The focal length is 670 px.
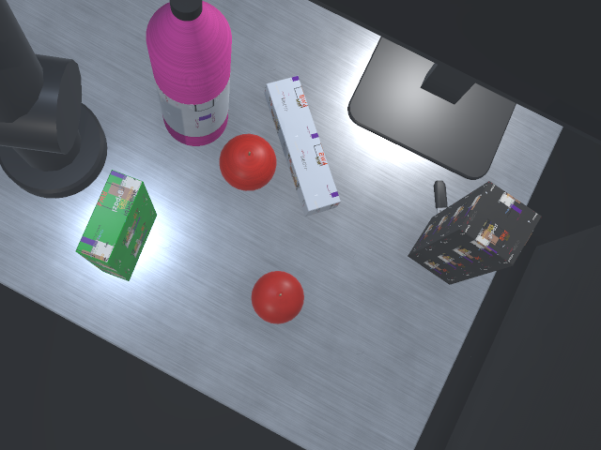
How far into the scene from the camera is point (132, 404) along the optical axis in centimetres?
143.8

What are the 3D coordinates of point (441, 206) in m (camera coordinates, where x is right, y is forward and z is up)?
(0.196, 0.927, 0.025)

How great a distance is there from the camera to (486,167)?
0.947 m

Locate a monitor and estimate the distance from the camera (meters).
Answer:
(468, 51), 0.805 meters

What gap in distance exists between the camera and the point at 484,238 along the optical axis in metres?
0.722

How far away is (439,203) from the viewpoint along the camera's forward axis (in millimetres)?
927

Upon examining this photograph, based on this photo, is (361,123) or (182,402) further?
(182,402)

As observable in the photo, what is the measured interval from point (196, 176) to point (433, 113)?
0.345m

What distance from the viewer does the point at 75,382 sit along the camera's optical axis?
1.433 m

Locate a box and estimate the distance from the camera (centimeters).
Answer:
(475, 235), 72.1 centimeters

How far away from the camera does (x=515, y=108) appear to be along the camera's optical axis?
981mm

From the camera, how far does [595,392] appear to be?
3.454 feet

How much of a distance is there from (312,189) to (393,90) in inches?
7.86

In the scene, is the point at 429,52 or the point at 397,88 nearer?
the point at 429,52

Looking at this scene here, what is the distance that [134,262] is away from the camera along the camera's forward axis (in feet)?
2.794

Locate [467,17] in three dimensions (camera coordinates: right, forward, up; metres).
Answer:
(0.186, 0.746, 0.232)

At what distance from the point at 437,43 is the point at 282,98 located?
214 mm

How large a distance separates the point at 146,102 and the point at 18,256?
0.860ft

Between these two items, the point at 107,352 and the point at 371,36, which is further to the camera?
the point at 107,352
